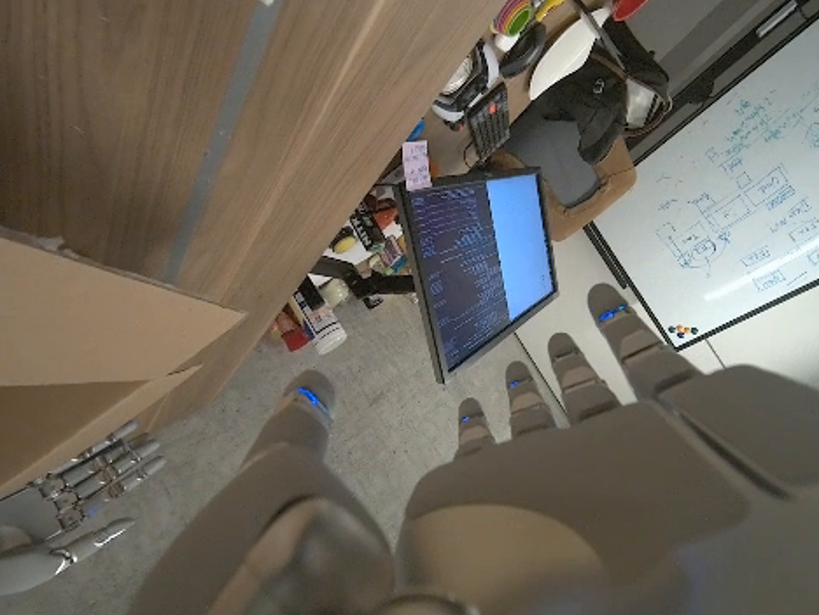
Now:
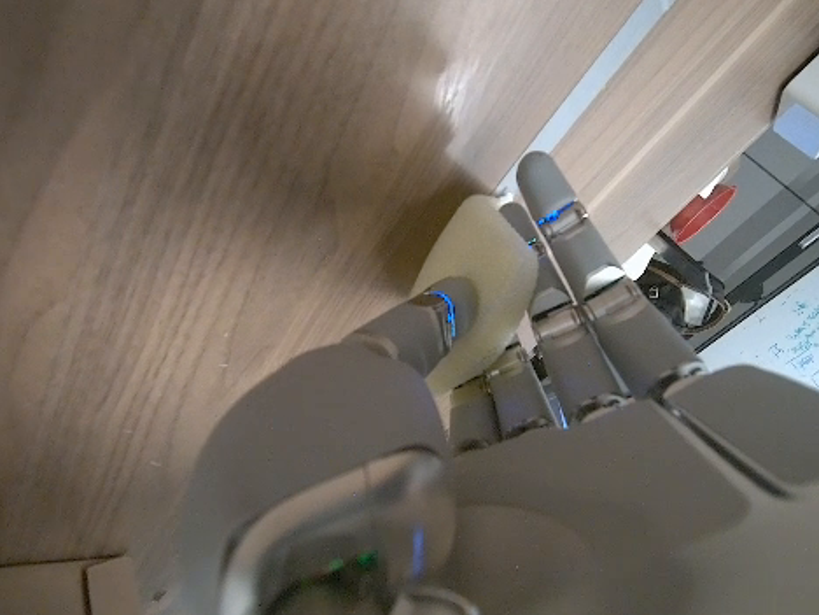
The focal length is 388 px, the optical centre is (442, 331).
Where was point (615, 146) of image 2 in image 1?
out of view
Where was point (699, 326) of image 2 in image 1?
[641, 128]
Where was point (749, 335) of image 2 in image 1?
[691, 139]
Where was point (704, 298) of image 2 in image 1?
[649, 94]
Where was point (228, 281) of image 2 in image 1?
out of view
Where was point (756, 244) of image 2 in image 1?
[720, 35]
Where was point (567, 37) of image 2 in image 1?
out of view
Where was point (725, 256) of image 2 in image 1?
[687, 51]
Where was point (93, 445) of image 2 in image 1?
[18, 85]
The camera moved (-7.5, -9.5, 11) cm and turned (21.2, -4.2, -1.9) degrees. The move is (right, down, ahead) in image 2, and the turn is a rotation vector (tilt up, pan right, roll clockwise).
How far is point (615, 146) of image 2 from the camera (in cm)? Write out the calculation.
In image 1: out of view, so can't triangulate
Depth by eye ≈ 22.9 cm
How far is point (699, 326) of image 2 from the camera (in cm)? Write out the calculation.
In image 1: (641, 128)
Lens distortion: small, but non-square pixels can throw off triangulation
Depth by eye ≈ 139.0 cm
